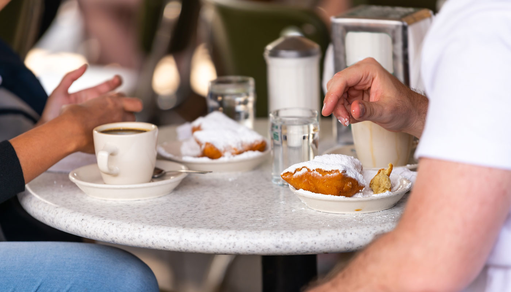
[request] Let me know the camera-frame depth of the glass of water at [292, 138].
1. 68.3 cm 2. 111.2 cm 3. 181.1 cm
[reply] 2
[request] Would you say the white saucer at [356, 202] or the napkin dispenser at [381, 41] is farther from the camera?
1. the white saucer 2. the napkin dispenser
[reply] 2
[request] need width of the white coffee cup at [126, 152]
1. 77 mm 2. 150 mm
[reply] 1
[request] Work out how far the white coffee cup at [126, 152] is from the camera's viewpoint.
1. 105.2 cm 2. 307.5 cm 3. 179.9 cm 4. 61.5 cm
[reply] 1
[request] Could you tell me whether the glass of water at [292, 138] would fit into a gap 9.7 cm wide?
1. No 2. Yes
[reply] 2
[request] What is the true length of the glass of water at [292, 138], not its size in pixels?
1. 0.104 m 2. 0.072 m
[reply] 1
